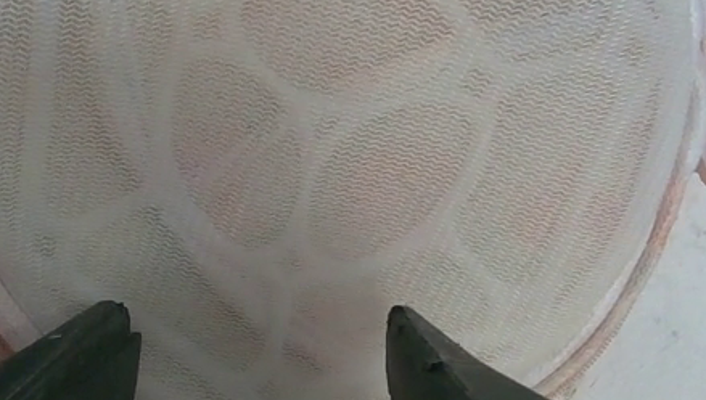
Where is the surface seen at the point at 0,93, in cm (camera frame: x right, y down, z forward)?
(-6.8, -2.1, 12.8)

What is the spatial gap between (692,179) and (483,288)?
100 millimetres

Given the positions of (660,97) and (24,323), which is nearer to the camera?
(24,323)

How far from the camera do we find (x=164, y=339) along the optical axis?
0.155 metres

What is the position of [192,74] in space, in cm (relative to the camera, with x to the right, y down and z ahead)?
(-3.5, -2.7, 14.9)

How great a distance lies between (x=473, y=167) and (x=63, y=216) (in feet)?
0.360

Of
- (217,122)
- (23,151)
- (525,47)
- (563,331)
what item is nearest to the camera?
(23,151)

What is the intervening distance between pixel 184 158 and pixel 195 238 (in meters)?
0.019

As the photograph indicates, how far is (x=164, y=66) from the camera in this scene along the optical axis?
0.476 feet

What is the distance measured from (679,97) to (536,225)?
7.1cm

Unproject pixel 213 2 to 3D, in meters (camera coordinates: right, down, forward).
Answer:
(-0.030, -0.042, 0.149)

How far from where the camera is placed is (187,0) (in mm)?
146

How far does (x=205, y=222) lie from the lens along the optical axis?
15.6 centimetres

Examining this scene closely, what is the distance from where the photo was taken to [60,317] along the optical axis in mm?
141

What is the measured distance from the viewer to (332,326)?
18.1cm

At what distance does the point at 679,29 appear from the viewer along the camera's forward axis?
0.234 metres

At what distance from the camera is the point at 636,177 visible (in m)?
0.237

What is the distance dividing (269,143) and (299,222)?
2.1 cm

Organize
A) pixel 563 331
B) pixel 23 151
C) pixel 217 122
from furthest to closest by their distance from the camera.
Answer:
pixel 563 331 → pixel 217 122 → pixel 23 151

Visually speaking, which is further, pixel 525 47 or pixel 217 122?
pixel 525 47

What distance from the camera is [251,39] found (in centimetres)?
15.5

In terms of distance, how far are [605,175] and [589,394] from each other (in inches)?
3.02

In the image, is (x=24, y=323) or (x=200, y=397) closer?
(x=24, y=323)
